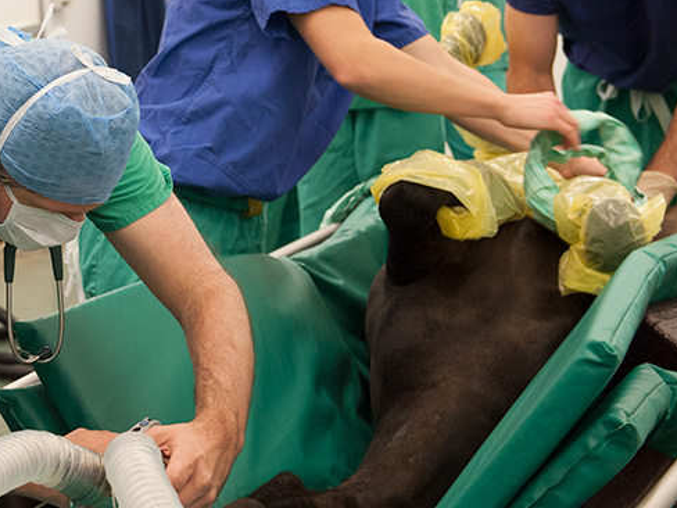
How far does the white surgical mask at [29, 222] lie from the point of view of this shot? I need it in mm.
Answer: It's roughly 2232 mm from the lens.
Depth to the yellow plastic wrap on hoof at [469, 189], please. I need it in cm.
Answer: Depth: 277.0 cm.
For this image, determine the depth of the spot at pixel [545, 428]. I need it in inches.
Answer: I'd say 88.1 in.
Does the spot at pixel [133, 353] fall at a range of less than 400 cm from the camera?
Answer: Yes
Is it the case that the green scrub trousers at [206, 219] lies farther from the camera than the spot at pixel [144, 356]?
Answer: Yes
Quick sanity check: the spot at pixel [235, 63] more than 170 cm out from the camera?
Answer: Yes
